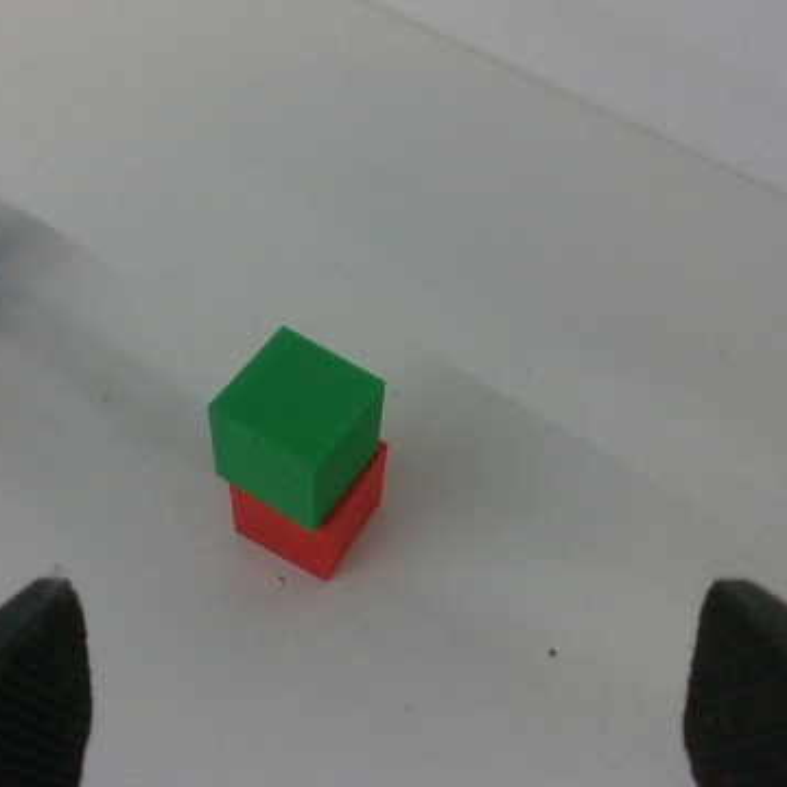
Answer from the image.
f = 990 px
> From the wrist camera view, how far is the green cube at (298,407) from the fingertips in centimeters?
26.0 cm
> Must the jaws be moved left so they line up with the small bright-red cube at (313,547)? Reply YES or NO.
YES
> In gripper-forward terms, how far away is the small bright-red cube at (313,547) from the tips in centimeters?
27.5 cm
